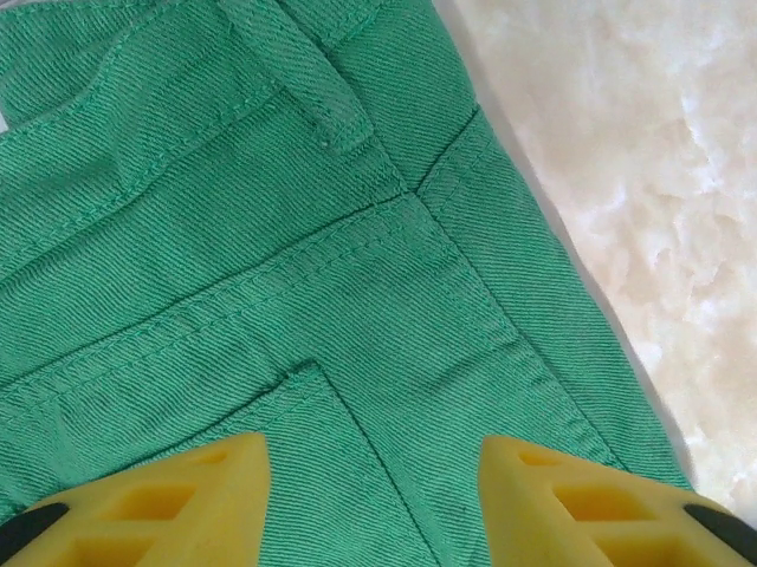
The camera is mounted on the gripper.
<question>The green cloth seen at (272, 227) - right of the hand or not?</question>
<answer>No.</answer>
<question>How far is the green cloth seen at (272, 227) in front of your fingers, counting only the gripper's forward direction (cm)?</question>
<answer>About 7.8 centimetres.</answer>
